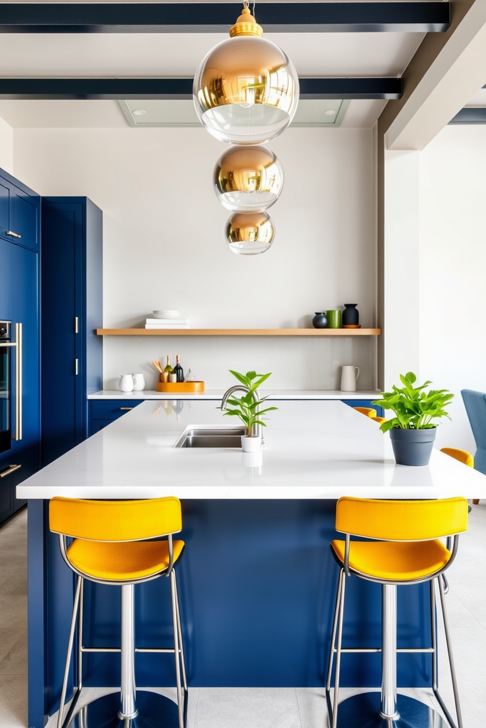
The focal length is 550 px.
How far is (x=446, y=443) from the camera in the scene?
514 centimetres

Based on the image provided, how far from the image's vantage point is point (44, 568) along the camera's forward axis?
1823 millimetres

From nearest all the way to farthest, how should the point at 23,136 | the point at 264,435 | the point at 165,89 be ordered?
1. the point at 264,435
2. the point at 165,89
3. the point at 23,136

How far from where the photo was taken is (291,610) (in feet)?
6.59

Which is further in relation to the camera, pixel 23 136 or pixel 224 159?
pixel 23 136

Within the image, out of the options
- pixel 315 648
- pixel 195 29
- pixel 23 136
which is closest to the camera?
pixel 315 648

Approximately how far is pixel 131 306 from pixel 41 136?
5.83 feet

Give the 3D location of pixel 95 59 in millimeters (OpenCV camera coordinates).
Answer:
(-1028, -2129, 3840)

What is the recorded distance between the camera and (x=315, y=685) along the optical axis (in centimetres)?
202

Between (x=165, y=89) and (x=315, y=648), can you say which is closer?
(x=315, y=648)

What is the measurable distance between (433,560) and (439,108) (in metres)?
3.25

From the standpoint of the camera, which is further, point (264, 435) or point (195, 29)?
point (195, 29)

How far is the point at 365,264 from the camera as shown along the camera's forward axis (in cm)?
521

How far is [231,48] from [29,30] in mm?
2432

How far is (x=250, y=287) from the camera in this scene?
523 centimetres

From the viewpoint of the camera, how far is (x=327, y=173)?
5199mm

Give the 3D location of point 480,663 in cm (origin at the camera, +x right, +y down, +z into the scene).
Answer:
(96, 122, 223)

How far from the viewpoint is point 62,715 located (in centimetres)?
172

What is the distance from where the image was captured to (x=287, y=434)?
2588 millimetres

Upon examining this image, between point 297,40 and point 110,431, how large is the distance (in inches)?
110

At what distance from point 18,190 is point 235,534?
3.27 m

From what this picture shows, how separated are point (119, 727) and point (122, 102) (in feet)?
14.2

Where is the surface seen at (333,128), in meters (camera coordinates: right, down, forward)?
(0.85, -2.21, 5.17)
